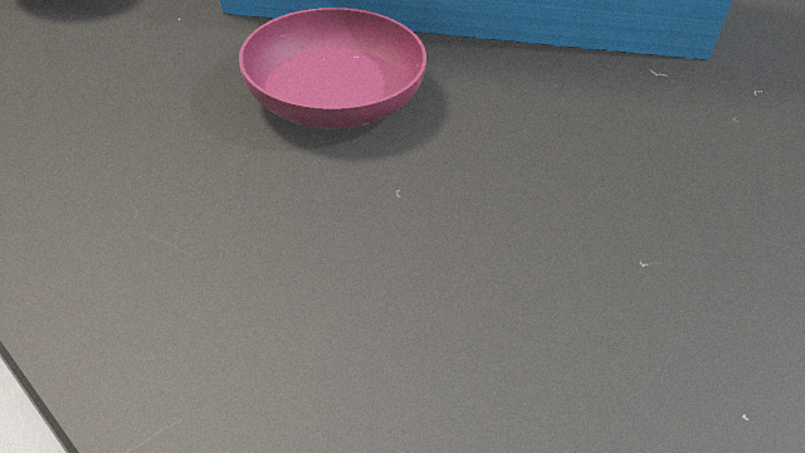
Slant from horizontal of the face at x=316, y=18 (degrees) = 81 degrees
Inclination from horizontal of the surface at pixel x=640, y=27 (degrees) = 90 degrees
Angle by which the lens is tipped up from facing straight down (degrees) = 45 degrees
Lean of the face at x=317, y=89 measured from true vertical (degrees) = 90 degrees
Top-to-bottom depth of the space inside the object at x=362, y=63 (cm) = 1.6 cm
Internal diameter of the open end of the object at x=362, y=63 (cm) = 7.9 cm
